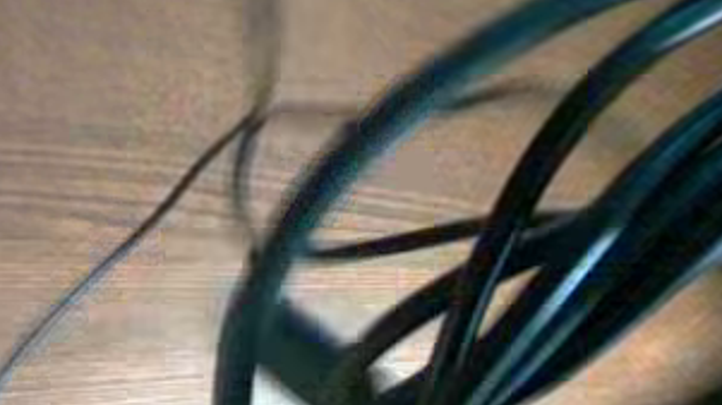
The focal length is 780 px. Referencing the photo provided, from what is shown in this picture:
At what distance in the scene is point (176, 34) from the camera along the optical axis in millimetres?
386

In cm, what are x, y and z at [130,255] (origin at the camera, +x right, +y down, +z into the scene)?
(-10.5, 2.4, 37.1)

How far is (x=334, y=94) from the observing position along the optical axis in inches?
17.54

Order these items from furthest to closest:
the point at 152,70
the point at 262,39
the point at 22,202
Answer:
1. the point at 262,39
2. the point at 152,70
3. the point at 22,202

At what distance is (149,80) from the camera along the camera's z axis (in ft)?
1.240

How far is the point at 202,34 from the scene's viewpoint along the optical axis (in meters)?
0.395

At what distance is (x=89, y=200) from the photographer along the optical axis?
360 mm

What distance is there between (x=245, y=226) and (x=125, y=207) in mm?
63

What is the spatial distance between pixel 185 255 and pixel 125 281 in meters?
0.032

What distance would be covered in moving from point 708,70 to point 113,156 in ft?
1.950

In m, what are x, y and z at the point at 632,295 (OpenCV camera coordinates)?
(0.033, 0.011, 0.093)

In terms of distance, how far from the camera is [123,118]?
0.369 m

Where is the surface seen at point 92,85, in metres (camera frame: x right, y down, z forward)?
(-0.119, -0.053, 0.361)

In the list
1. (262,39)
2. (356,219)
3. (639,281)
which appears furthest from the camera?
(356,219)

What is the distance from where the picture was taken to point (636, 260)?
9.2 cm

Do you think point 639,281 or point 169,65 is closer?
point 639,281

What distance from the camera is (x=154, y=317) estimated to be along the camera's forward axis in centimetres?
37.8

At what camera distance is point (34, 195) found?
34.5 cm

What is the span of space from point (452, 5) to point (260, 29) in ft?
0.490

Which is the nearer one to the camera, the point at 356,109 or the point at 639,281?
the point at 639,281

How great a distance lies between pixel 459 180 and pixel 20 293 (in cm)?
27.2

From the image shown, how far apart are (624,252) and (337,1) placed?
37.7cm

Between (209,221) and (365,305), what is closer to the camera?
(209,221)
